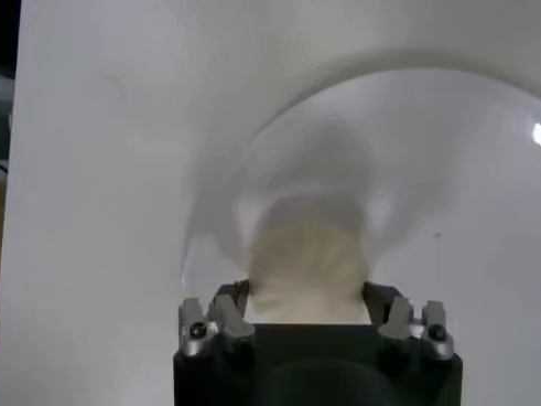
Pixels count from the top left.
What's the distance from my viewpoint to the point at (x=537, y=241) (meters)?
Somewhere near 0.244 meters.
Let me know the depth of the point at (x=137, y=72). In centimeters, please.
Somewhere near 25.6 centimeters.
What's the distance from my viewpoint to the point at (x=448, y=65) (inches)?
Roughly 9.8 inches.
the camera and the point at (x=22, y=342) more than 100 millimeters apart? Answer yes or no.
Yes
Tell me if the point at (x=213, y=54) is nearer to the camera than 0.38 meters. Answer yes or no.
Yes
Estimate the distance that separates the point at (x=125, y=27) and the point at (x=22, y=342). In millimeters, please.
I'd say 230 millimeters.
